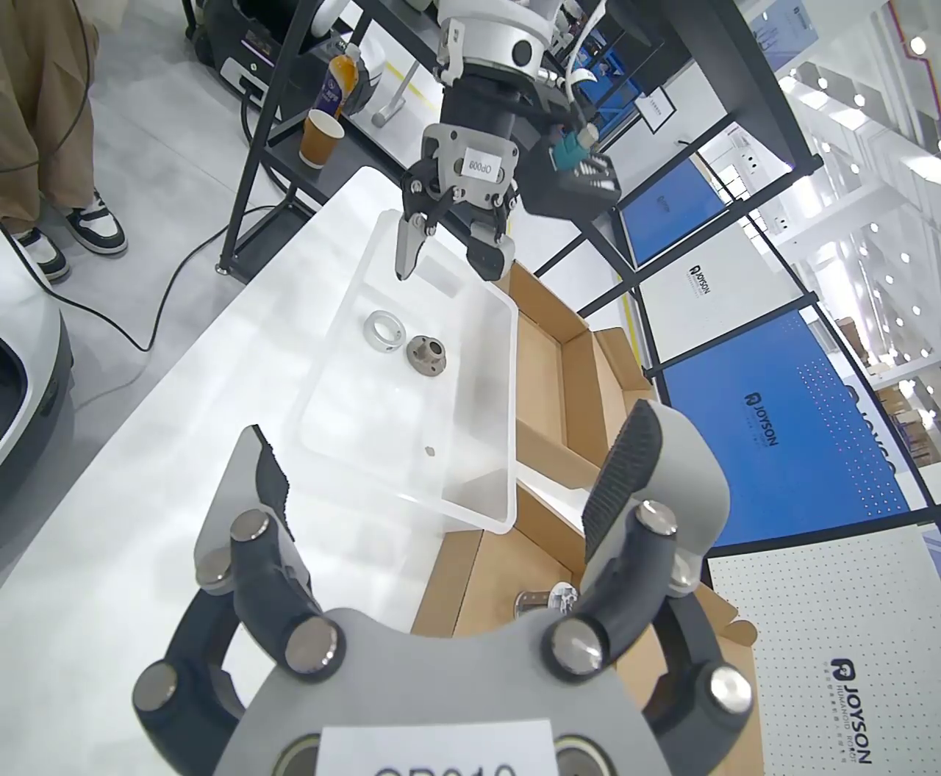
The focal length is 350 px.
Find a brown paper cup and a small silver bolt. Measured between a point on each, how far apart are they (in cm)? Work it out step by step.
Brown paper cup: at (321, 130), depth ≈ 69.7 cm
Small silver bolt: at (730, 688), depth ≈ 5.8 cm
Difference in the image plane ≈ 68.1 cm
Depth difference = 69.7 − 5.8 = 63.9 cm
Distance = √(difference in the image plane² + depth difference²) = √(68.1² + 63.9²) = 93.4 cm
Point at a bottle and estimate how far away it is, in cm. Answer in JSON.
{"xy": [341, 76], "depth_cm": 70.1}
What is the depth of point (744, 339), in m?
2.19
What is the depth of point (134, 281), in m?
0.92
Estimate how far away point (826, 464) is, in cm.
160.6
